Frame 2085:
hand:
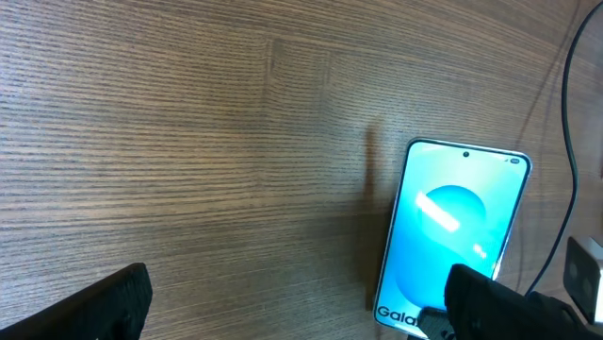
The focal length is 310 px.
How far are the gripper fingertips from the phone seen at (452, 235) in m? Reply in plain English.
The straight-line distance between the gripper tips and the phone seen at (452, 235) is 0.144 meters.
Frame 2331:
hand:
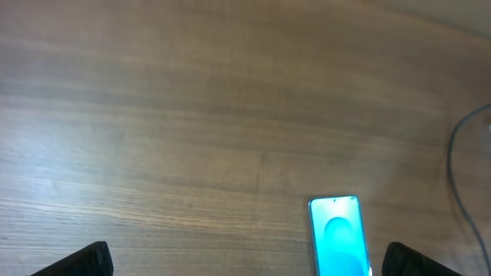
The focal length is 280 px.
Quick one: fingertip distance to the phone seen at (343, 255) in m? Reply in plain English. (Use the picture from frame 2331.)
The separation between the fingertips and the phone seen at (343, 255) measures 0.285 meters.
